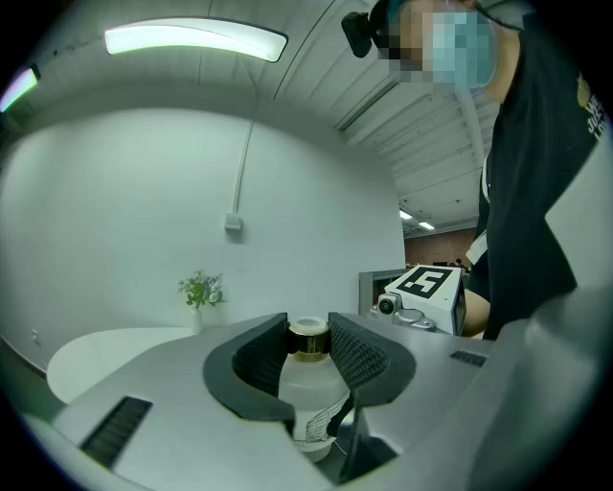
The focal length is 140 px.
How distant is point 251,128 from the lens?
943mm

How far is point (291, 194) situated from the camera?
1036 millimetres

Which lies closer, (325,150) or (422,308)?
(422,308)

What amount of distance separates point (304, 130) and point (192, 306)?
1.652 meters

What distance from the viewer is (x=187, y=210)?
2.240 ft

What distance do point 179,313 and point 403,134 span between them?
2.880 m

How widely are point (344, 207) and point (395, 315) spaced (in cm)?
124.7

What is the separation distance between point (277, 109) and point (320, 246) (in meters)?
1.387

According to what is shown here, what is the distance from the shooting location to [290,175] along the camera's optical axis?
1055 millimetres

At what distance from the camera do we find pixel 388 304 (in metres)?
0.142

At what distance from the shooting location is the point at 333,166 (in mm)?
1315

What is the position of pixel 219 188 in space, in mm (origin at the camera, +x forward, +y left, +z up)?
(791, 544, 345)

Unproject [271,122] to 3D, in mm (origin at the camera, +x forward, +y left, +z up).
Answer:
(1042, 315, 1077)

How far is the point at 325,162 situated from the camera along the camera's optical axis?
1.262m

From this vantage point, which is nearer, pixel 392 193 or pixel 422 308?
pixel 422 308

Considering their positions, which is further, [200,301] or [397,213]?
[397,213]

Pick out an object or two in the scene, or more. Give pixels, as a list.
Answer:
- bottle [311,384]

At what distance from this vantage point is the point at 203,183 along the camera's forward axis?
743 mm
